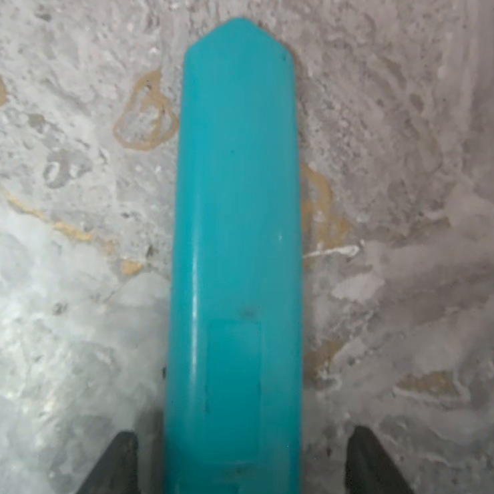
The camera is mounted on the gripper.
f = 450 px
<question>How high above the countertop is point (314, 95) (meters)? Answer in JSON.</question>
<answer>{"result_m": 0.000}</answer>
